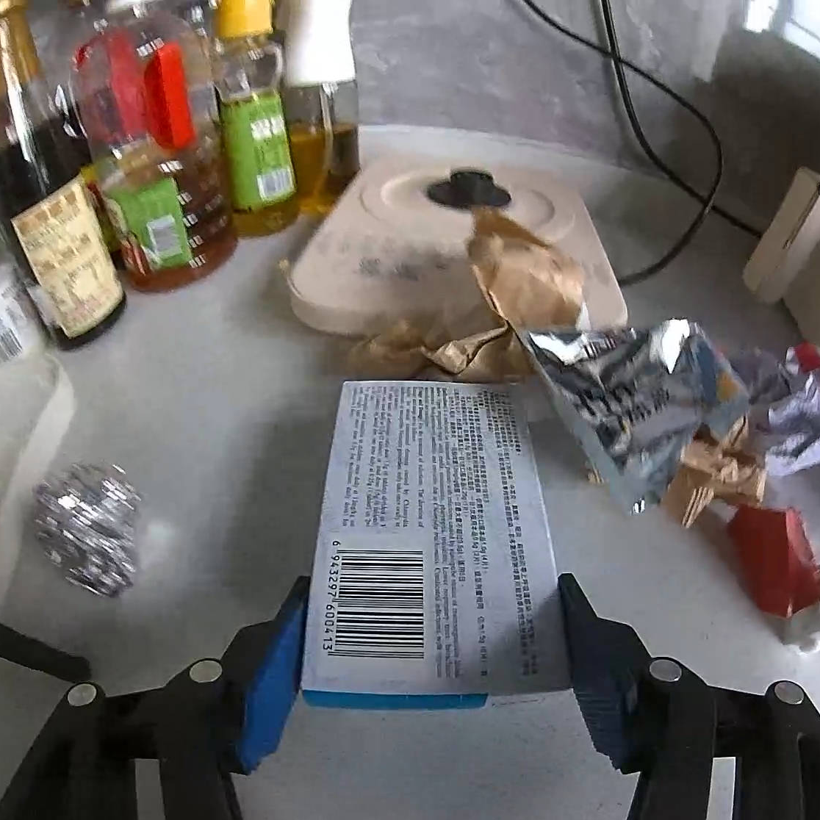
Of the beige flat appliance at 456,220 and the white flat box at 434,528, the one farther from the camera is the beige flat appliance.
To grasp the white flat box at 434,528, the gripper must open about 2.4 inches.
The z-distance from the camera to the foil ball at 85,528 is 4.6 inches.
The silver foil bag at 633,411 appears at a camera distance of 5.2 inches.
